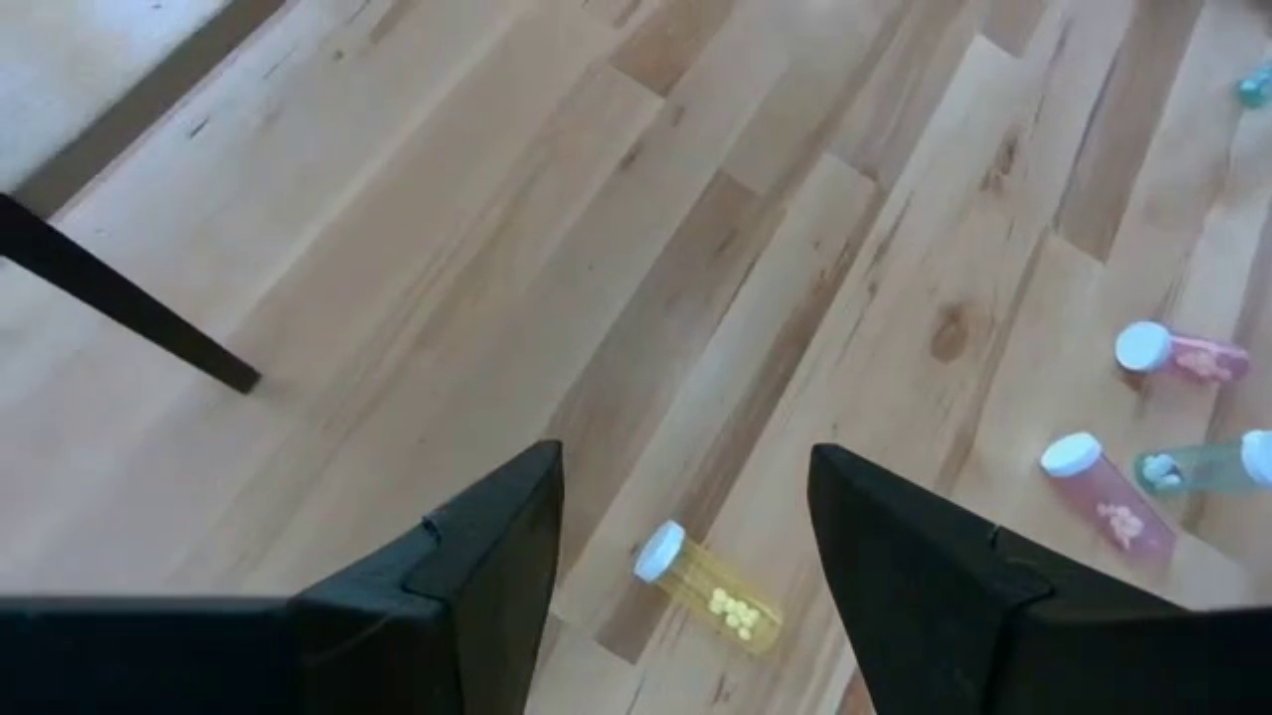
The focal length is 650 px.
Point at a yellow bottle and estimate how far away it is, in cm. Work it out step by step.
Location: (678, 565)
Endpoints: (646, 543), (778, 631)
Apparent size = √((778 − 646)² + (631 − 543)²) = 159 px
Real size ≈ 7.2 cm
Depth = focal length × real size ÷ apparent size = 650 × 7.2 ÷ 159 = 29.4 cm
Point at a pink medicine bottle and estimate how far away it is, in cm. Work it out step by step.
Location: (1098, 493)
Endpoints: (1055, 440), (1152, 556)
Apparent size = √((1152 − 1055)² + (556 − 440)²) = 151 px
Real size ≈ 7.9 cm
Depth = focal length × real size ÷ apparent size = 650 × 7.9 ÷ 151 = 34.0 cm
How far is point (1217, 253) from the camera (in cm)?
39.2
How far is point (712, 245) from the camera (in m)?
0.329
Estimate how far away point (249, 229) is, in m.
0.287
